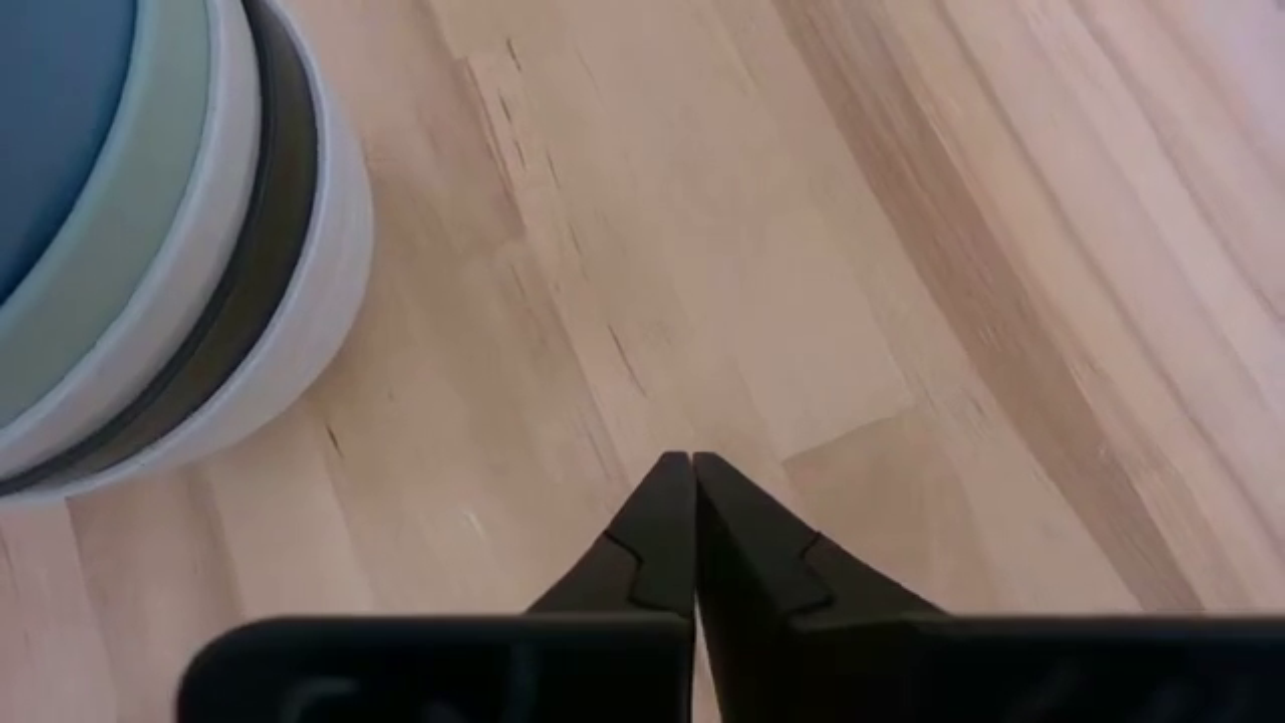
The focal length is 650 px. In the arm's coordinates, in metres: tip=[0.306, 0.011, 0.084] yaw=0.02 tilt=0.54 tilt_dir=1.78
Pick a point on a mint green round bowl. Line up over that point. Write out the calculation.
Mint green round bowl: at (65, 304)
Spot straight below the gripper: (704, 479)
Error right in the picture ≈ -0.101 m
Error up in the picture ≈ 0.027 m
Picture right, in the arm's axes = (cos(yaw), sin(yaw)) = (cos(0.02), sin(0.02)) = (1.000, 0.020)
Picture up, in the arm's axes = (-sin(yaw), cos(yaw)) = (-0.020, 1.000)
Move = error right × picture right + error up × picture up = -0.101 × (1.000, 0.020) + 0.027 × (-0.020, 1.000) = (-0.102, 0.025) m
Goal = tip + move = (0.306, 0.011) + (-0.102, 0.025) = (0.204, 0.036) m
Length of the move = √((-0.102)² + 0.025²) = 0.105 m
Lined up already (within 0.02 m)? 0.105 ≥ 0.02, so no
